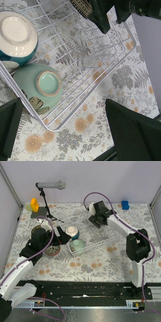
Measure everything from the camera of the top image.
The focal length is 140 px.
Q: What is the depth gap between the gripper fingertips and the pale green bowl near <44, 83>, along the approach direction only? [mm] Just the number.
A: 95
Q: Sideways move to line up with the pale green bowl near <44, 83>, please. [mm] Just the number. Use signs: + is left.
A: +37
